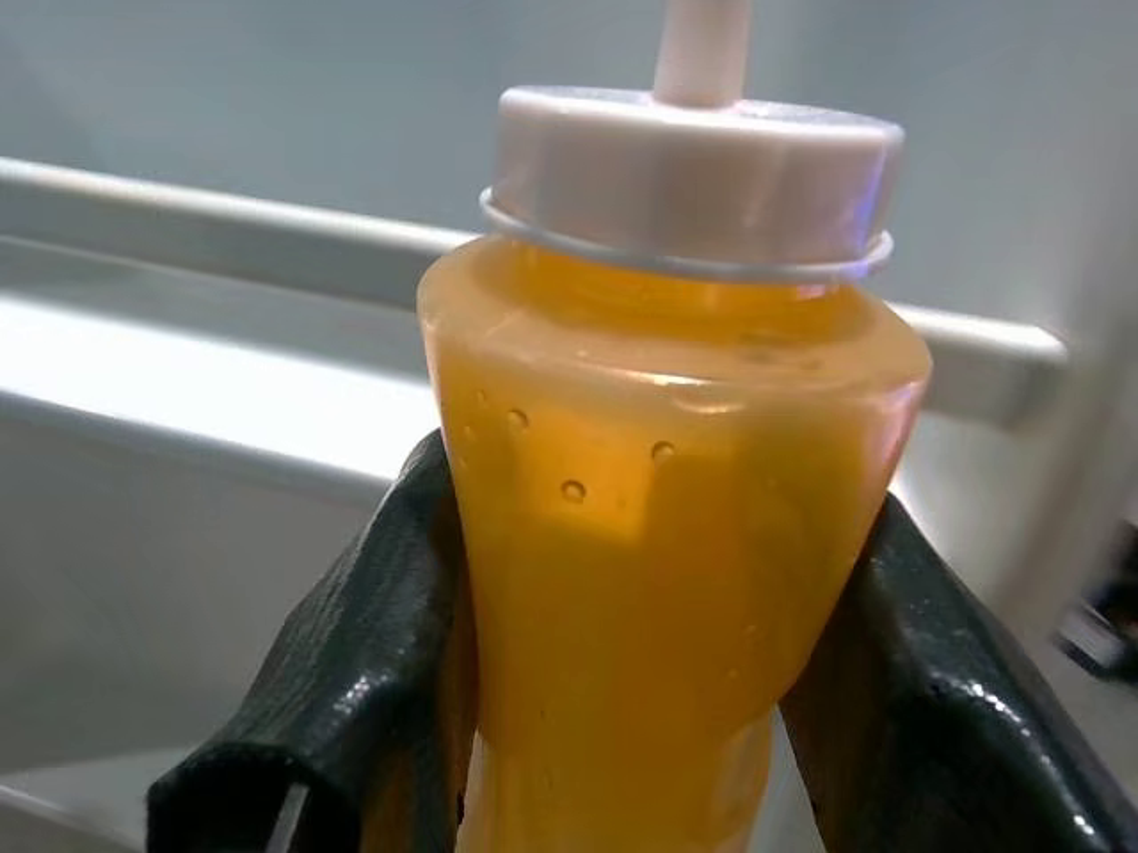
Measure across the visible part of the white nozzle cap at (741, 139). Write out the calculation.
Physical size ≈ 3.5 cm
Opposite edges: (500, 115), (896, 156)
Size in pixels = √((896 − 500)² + (156 − 115)²) = 398 px
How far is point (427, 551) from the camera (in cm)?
6.3
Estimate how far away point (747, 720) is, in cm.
7.0
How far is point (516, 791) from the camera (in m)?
0.076
